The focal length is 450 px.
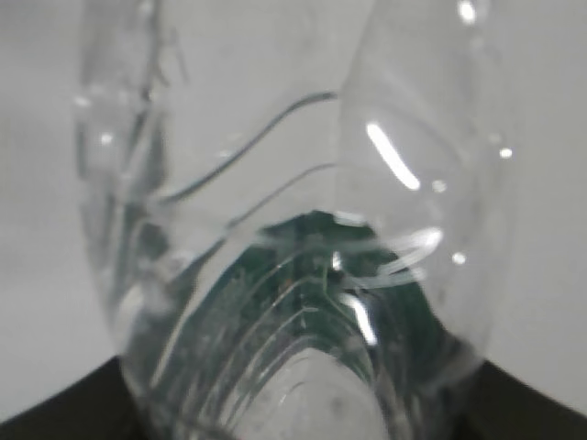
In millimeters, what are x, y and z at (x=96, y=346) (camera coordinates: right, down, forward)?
(-129, 93, 293)

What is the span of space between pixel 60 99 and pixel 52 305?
11.4cm

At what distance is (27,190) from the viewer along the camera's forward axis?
21.0 cm

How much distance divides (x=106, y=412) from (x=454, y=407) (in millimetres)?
50

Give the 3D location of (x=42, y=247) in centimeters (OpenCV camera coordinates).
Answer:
(-12.7, 2.2, 22.8)

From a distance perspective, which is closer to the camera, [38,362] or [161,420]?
[161,420]

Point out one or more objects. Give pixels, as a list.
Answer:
- clear ribbed bottle [293,229]

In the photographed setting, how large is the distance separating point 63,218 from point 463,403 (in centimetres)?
22.1

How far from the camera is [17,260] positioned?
0.22m

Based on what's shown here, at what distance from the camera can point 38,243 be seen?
22.5cm

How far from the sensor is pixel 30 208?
0.21 meters

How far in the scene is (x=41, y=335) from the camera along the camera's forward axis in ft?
0.82

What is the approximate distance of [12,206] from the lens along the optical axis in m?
0.21

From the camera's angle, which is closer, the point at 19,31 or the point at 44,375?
the point at 19,31

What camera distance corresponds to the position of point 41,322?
0.805 ft

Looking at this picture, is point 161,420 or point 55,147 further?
point 55,147

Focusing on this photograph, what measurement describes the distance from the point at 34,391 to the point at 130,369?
0.23 metres

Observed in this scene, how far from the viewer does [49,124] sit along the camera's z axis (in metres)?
0.21
